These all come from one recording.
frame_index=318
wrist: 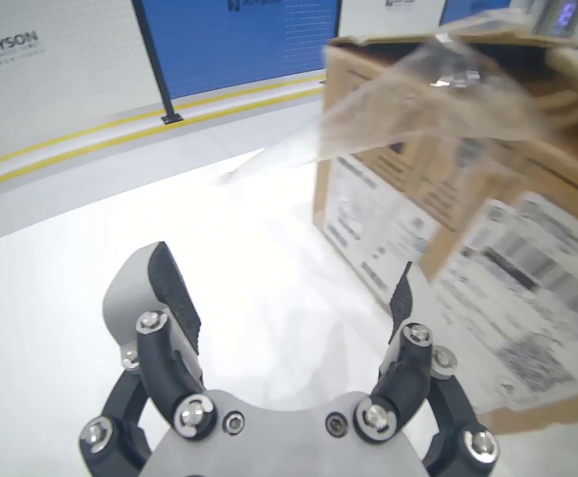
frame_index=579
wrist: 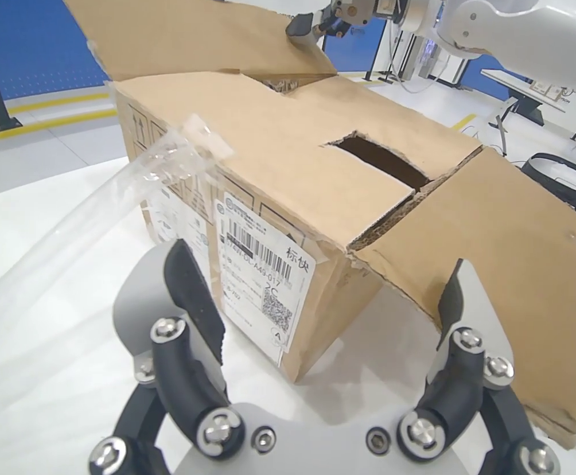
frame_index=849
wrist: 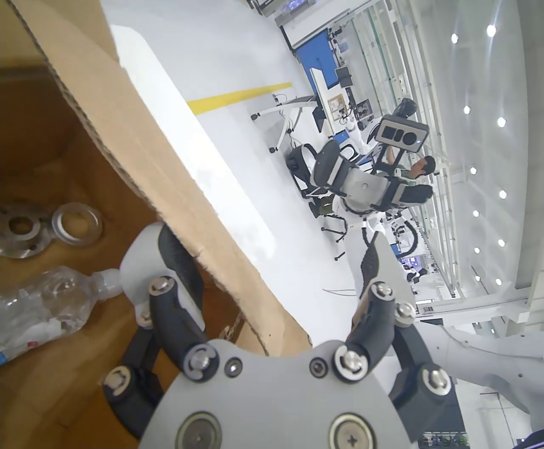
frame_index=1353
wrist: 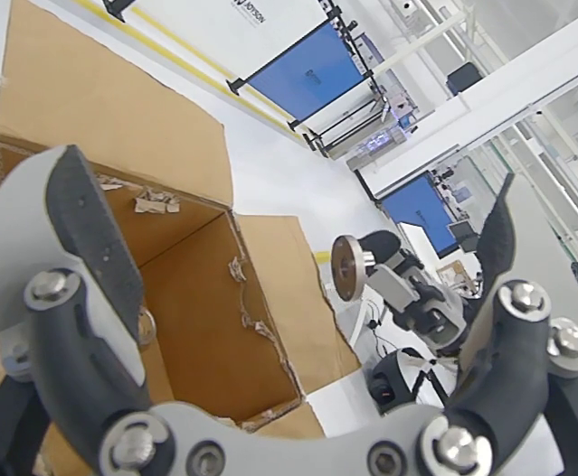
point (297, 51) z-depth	360 centimetres
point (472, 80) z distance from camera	590 centimetres
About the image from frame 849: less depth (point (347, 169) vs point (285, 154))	Point (347, 169)
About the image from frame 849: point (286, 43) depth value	463 centimetres
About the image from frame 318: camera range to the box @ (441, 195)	13 centimetres
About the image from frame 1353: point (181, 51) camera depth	300 centimetres
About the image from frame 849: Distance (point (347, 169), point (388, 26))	731 centimetres
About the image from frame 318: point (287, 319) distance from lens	21 centimetres
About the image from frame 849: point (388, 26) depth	478 centimetres
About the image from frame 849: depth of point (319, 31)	448 centimetres
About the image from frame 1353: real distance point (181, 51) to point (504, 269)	332 centimetres
